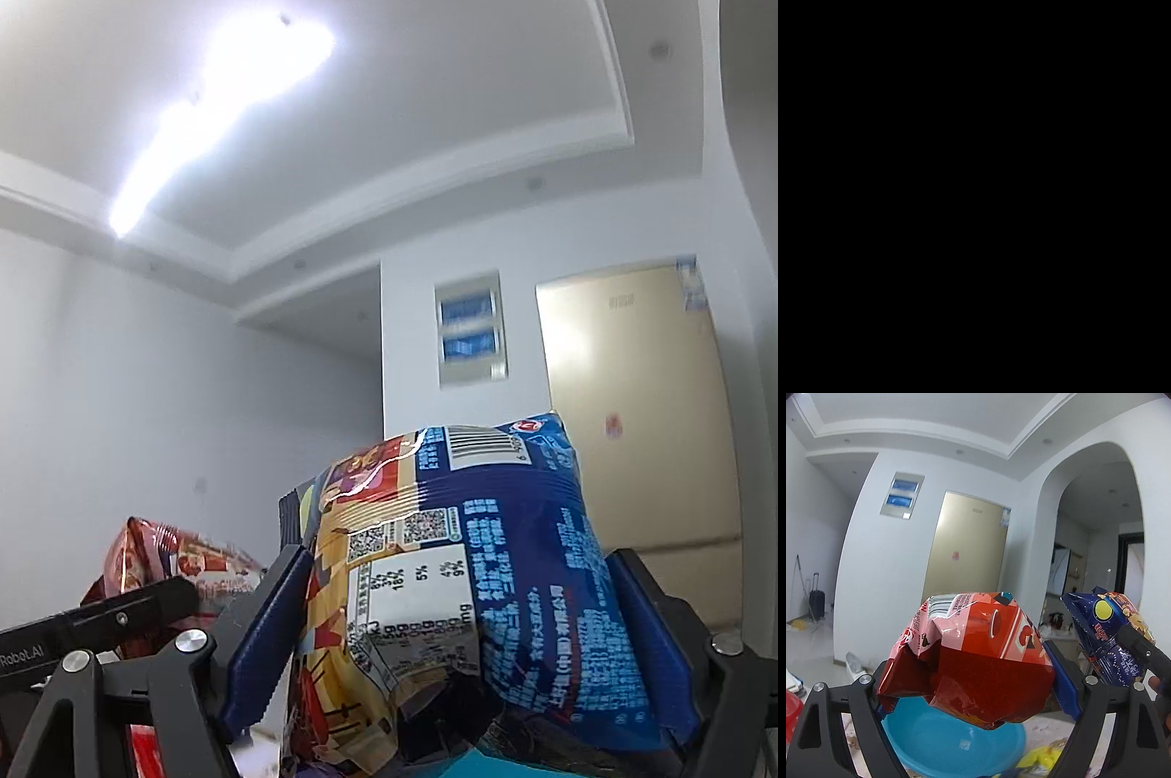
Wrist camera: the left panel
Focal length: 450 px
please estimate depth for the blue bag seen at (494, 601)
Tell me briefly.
Close to 0.07 m.
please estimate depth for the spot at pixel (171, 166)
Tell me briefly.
Close to 1.61 m.
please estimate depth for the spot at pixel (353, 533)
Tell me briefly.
Close to 0.10 m.
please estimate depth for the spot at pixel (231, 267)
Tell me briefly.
Close to 2.67 m.
